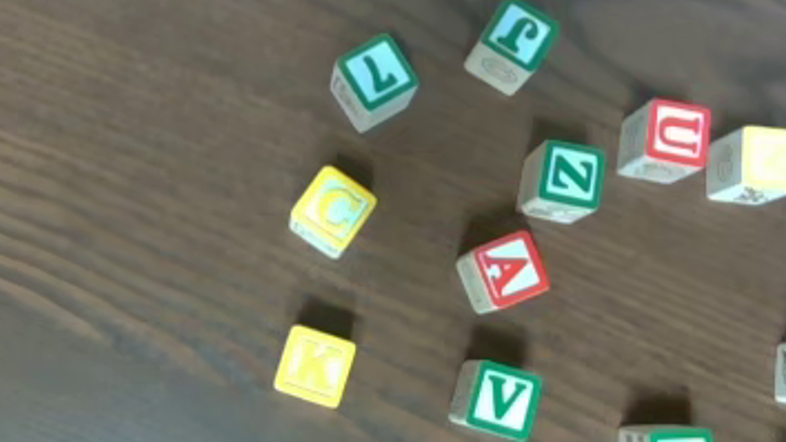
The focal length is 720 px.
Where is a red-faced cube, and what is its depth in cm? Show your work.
Location: (664, 143)
Opposite edges: (658, 180), (671, 101)
Size in the image = √((671 − 658)² + (180 − 101)²) = 80 px
True size ≈ 3.8 cm
Distance = focal length × true size / size in the image = 720 × 3.8 / 80 = 34.2 cm
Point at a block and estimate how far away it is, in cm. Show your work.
Location: (520, 32)
Opposite edges: (485, 29), (540, 63)
Size in the image = √((540 − 485)² + (63 − 29)²) = 65 px
True size ≈ 3.1 cm
Distance = focal length × true size / size in the image = 720 × 3.1 / 65 = 34.3 cm
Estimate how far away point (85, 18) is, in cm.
36.4
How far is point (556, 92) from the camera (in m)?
0.374
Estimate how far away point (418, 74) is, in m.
0.371
